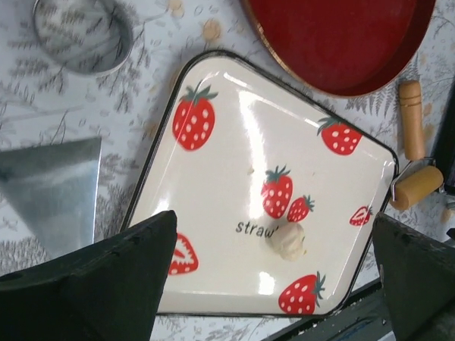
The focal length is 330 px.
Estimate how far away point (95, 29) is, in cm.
24.9
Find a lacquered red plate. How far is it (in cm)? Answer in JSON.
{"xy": [342, 37], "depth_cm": 38.1}
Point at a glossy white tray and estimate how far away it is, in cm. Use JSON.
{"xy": [246, 135], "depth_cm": 34.3}
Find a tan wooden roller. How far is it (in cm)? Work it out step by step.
Location: (422, 183)
Edge pixels: (408, 177), (422, 198)
Size in pixels = √((422 − 408)² + (198 − 177)²) = 25 px
True size ≈ 3.9 cm
Depth = focal length × true size / size in pixels = 330 × 3.9 / 25 = 51.5 cm
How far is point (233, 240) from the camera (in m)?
0.368
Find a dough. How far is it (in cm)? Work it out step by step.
Location: (287, 239)
Edge pixels: (278, 253), (303, 229)
Size in pixels = √((303 − 278)² + (253 − 229)²) = 35 px
True size ≈ 4.1 cm
Depth = focal length × true size / size in pixels = 330 × 4.1 / 35 = 38.7 cm
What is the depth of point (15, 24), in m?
0.223
